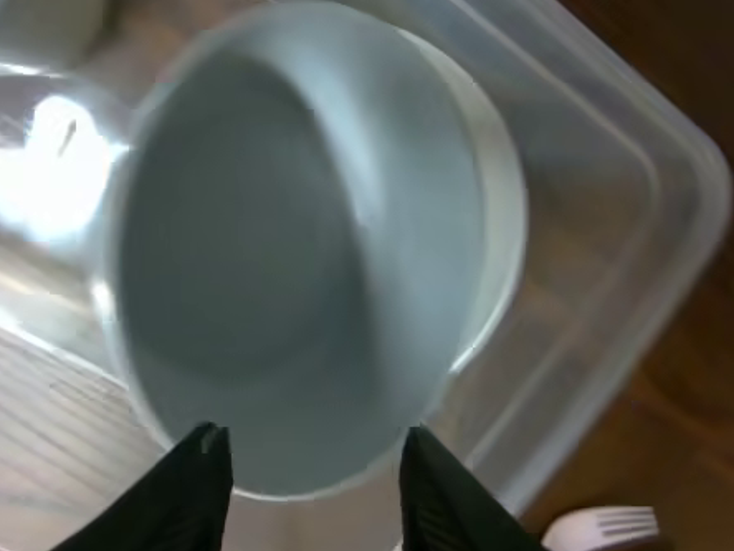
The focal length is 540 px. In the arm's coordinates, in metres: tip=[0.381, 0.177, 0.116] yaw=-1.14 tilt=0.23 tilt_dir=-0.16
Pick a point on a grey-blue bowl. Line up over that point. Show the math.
Grey-blue bowl: pixel (300, 258)
Spot straight below the gripper: (273, 299)
Error right in the image ≈ 0.010 m
Error up in the image ≈ 0.015 m
Image right, in the arm's axes = (cos(yaw), sin(yaw)) = (cos(-1.14), sin(-1.14)) = (0.418, -0.909)
Image up, in the arm's axes = (-sin(yaw), cos(yaw)) = (0.909, 0.418)
Move = error right × image right + error up × image up = 0.010 × (0.418, -0.909) + 0.015 × (0.909, 0.418) = (0.018, -0.003) m
New position = tip + move = (0.381, 0.177) + (0.018, -0.003) = (0.399, 0.174) m
Distance to move = √(0.018² + (-0.003)²) = 0.018 m
Already lined up (within 0.02 m)? 0.018 < 0.02, so yes
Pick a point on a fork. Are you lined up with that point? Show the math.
Fork: pixel (604, 523)
Spot straight below the gripper: (273, 299)
Error right in the image ≈ 0.166 m
Error up in the image ≈ -0.129 m
Image right, in the arm's axes = (cos(yaw), sin(yaw)) = (cos(-1.14), sin(-1.14)) = (0.418, -0.909)
Image up, in the arm's axes = (-sin(yaw), cos(yaw)) = (0.909, 0.418)
Move = error right × image right + error up × image up = 0.166 × (0.418, -0.909) + (-0.129) × (0.909, 0.418) = (-0.048, -0.205) m
New position = tip + move = (0.381, 0.177) + (-0.048, -0.205) = (0.333, -0.028) m
Distance to move = √((-0.048)² + (-0.205)²) = 0.211 m
Lined up (within 0.02 m)? 0.211 ≥ 0.02, so no
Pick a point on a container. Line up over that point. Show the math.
Container: pixel (678, 161)
Spot straight below the gripper: (273, 299)
Error right in the image ≈ 0.170 m
Error up in the image ≈ 0.049 m
Image right, in the arm's axes = (cos(yaw), sin(yaw)) = (cos(-1.14), sin(-1.14)) = (0.418, -0.909)
Image up, in the arm's axes = (-sin(yaw), cos(yaw)) = (0.909, 0.418)
Move = error right × image right + error up × image up = 0.170 × (0.418, -0.909) + 0.049 × (0.909, 0.418) = (0.116, -0.134) m
New position = tip + move = (0.381, 0.177) + (0.116, -0.134) = (0.497, 0.043) m
Distance to move = √(0.116² + (-0.134)²) = 0.177 m
Already lined up (within 0.02 m)? 0.177 ≥ 0.02, so no
